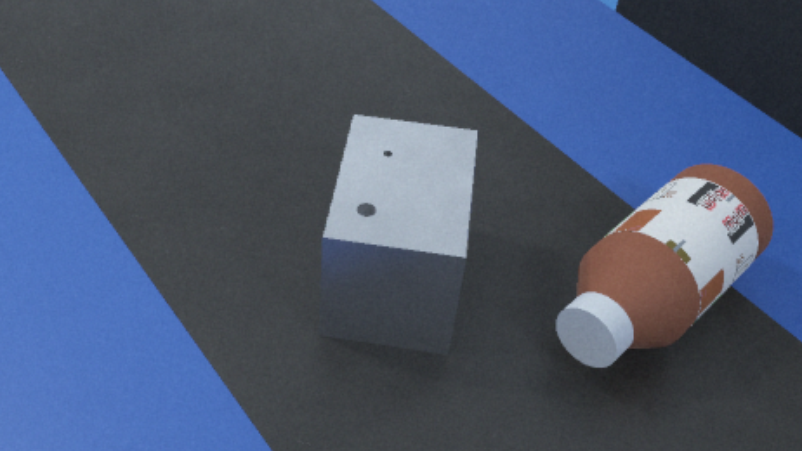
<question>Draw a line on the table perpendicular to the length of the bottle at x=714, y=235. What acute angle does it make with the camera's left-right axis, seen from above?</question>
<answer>About 37°.</answer>
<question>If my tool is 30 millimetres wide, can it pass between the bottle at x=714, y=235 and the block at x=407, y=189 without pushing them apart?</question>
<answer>Yep.</answer>
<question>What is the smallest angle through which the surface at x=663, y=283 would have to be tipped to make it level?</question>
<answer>About 42°.</answer>
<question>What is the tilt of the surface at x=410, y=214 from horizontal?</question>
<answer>About 0°.</answer>
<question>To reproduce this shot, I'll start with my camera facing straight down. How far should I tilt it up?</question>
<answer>About 47°.</answer>
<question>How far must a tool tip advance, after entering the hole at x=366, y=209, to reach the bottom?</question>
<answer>About 6 millimetres.</answer>
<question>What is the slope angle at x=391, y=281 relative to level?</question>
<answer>About 90°.</answer>
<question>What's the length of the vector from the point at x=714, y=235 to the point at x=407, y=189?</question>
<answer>About 137 millimetres.</answer>
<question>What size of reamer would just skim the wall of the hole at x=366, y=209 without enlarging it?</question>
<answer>About 8 millimetres.</answer>
